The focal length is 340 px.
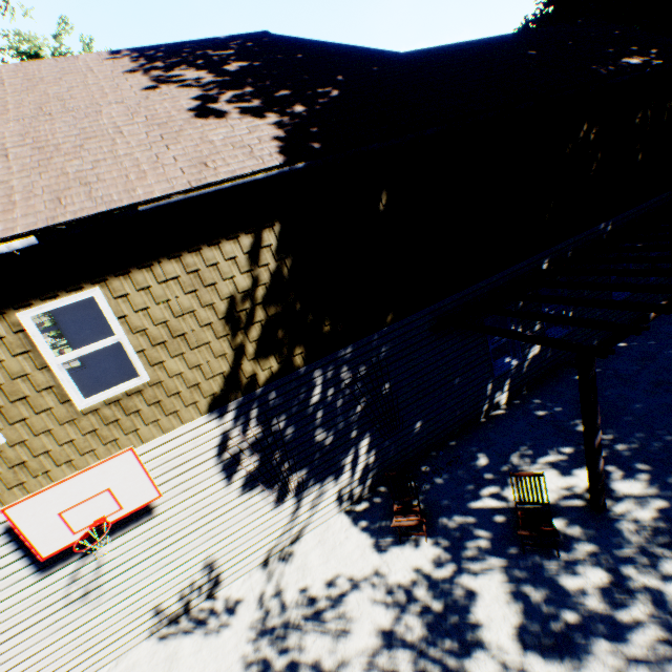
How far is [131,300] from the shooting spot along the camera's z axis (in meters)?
5.16

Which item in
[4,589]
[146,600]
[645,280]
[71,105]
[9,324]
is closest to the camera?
[9,324]

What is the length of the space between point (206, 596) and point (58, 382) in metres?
4.92

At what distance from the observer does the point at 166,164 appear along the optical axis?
536cm

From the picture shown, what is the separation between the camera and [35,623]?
5406mm

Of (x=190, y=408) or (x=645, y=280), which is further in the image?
(x=645, y=280)

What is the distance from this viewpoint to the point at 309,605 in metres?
5.85

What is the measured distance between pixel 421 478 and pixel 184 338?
5866 millimetres

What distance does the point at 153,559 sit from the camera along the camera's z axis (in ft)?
19.7

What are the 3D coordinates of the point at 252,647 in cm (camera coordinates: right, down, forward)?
(-137, 511, 552)

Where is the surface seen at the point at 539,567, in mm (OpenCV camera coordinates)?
(3194, 3639, 5281)

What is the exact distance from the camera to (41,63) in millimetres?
7887

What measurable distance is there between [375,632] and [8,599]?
569 cm

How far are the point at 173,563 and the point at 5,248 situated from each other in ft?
18.8

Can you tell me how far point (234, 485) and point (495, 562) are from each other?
15.4 ft

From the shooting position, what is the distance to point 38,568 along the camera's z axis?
5289mm

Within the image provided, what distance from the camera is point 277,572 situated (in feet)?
21.7

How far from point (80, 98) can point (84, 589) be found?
9174mm

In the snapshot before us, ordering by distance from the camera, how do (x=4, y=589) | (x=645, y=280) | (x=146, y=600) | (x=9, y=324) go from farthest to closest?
1. (x=645, y=280)
2. (x=146, y=600)
3. (x=4, y=589)
4. (x=9, y=324)

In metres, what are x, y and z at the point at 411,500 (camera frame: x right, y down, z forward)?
(1.61, 3.52, 7.19)

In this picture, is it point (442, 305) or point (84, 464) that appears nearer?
point (84, 464)

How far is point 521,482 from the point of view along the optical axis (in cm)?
567

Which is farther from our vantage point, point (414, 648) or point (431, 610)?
point (431, 610)
